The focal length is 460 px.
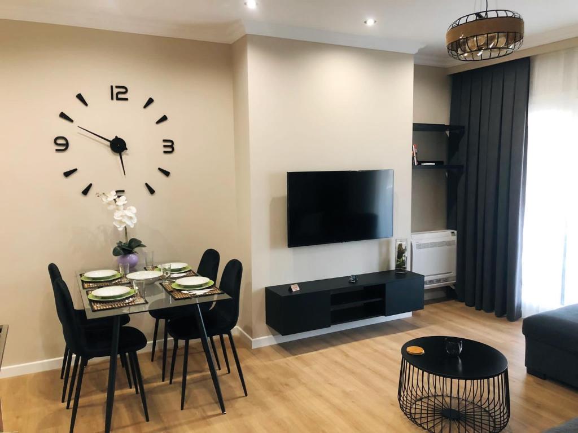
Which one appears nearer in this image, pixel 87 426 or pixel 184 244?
pixel 87 426

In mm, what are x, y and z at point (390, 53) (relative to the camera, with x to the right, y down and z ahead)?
(961, -1550, 4395)

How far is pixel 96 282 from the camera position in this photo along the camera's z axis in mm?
3191

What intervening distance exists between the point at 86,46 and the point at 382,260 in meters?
3.22

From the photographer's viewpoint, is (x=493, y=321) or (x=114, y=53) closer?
(x=114, y=53)

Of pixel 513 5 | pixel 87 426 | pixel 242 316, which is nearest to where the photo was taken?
pixel 87 426

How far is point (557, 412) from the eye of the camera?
294 centimetres

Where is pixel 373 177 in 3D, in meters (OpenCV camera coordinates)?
(0.79, -0.37, 4.31)

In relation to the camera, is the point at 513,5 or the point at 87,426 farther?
the point at 513,5

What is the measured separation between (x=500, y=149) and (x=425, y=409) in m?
2.89

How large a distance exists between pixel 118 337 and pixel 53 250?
124 centimetres

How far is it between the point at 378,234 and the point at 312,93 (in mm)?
1455

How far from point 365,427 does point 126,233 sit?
2.27 meters

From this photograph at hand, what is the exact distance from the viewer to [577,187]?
4195 millimetres

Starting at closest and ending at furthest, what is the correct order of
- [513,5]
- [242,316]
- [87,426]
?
[87,426] < [513,5] < [242,316]

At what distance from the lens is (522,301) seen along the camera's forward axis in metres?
4.68

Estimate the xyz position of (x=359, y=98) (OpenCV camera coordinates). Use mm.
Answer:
(658, -1099, 4305)

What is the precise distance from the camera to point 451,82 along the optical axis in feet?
17.4

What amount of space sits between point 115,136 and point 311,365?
241 cm

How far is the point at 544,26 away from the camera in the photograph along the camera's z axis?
13.0 ft

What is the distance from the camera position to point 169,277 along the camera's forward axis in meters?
3.31

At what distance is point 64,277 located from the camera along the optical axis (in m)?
3.65

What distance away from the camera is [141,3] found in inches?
128
